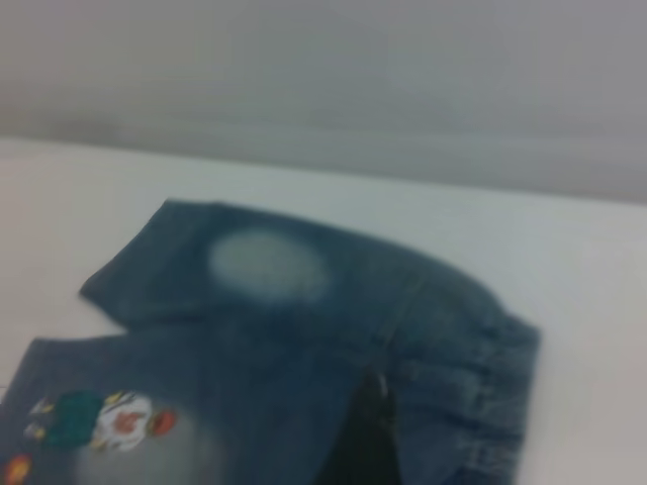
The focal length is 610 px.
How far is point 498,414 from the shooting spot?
0.531 meters

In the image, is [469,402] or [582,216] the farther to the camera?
[582,216]

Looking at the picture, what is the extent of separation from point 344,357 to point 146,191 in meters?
0.422

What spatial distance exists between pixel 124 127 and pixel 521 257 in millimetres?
665

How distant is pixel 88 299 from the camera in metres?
0.716

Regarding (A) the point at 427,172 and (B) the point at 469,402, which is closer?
(B) the point at 469,402

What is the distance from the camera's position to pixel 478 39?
0.721 metres

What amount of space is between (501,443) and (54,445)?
0.403 metres

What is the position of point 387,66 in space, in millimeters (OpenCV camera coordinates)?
(88, -232, 784)

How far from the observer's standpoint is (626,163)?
0.773 meters

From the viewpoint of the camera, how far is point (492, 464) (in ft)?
1.643

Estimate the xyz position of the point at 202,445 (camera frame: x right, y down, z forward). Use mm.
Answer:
(-103, 176, 551)

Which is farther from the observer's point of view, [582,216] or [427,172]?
[427,172]

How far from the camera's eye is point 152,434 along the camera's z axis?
1.855ft

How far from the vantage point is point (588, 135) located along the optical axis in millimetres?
767

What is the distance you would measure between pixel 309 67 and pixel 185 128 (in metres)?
0.257

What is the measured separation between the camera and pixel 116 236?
0.792m

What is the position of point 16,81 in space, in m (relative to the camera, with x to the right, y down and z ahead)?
(-0.485, -0.269, 0.999)

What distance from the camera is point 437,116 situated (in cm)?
81.7

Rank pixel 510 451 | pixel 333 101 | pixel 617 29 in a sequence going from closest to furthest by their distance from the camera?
pixel 510 451, pixel 617 29, pixel 333 101

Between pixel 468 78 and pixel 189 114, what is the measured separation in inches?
16.86

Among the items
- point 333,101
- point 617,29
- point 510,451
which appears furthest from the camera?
point 333,101

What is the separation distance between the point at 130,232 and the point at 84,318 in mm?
140
